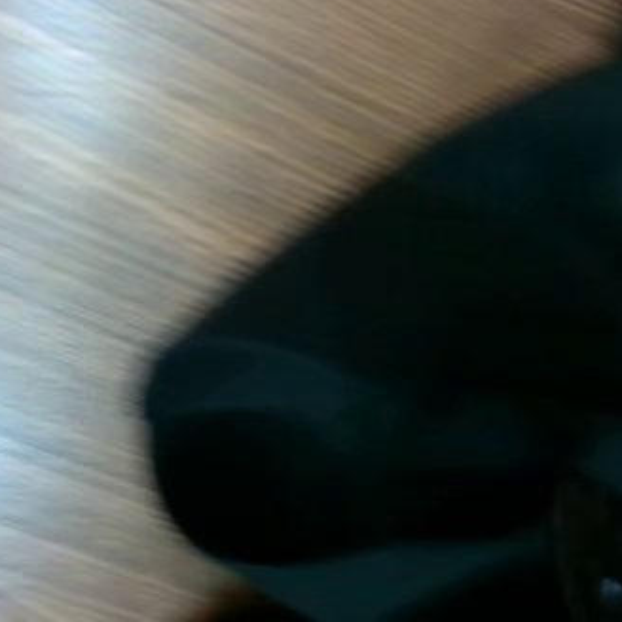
Along where the gripper points, the separation between its tips and the garment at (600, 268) is 8cm.
Relative to my fingers, the garment is on my right.
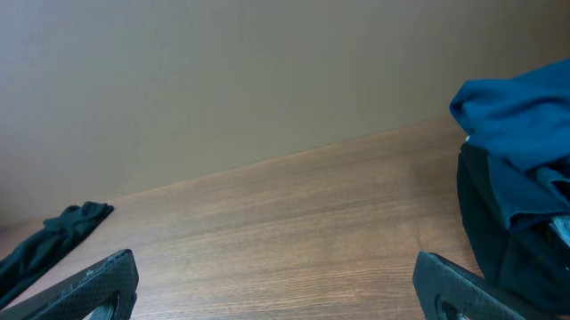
Along where the gripper points, the separation between its tips and the black fabric at (523, 256) is 12cm.
Relative to my fingers, the black fabric at (523, 256) is on my right.
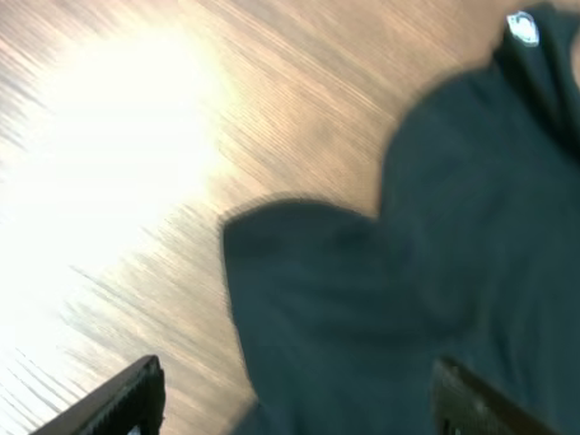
Along where the gripper points, the separation between its tips and the garment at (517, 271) is 18cm.
Relative to my fingers, the garment is on my right.
